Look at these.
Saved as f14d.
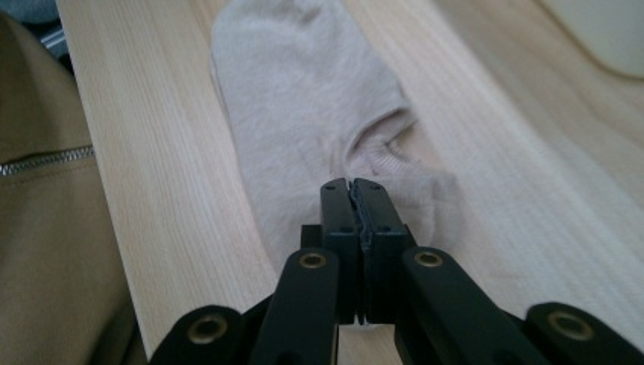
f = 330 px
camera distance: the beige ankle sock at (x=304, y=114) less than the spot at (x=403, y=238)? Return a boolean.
false
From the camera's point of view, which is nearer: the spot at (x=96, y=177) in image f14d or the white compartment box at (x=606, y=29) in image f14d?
the white compartment box at (x=606, y=29) in image f14d
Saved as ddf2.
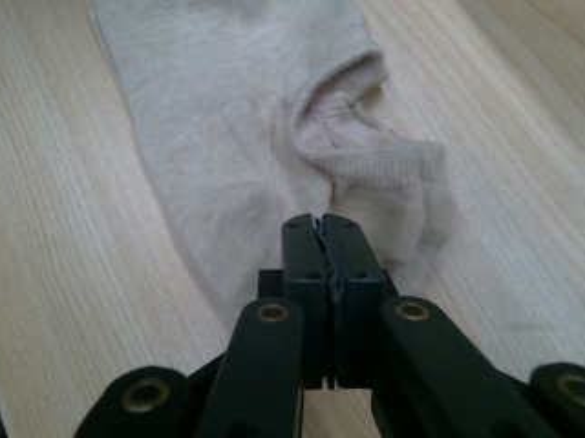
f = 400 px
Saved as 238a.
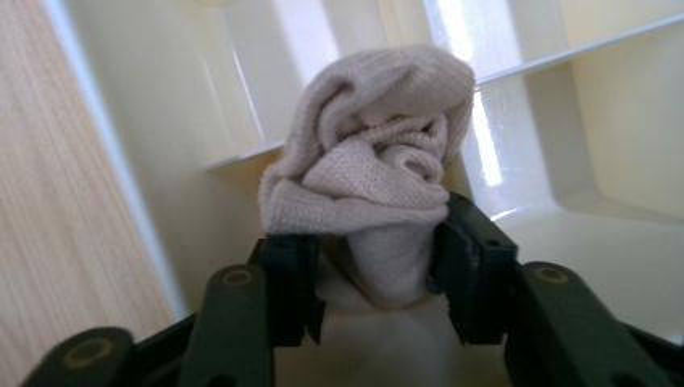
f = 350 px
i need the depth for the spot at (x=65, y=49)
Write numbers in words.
thirteen centimetres
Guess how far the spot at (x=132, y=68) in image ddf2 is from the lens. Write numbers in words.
fourteen centimetres
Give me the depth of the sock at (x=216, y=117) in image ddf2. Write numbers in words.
fourteen centimetres
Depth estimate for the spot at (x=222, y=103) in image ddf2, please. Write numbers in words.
fourteen centimetres
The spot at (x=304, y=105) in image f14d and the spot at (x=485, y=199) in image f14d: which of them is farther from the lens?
the spot at (x=304, y=105) in image f14d
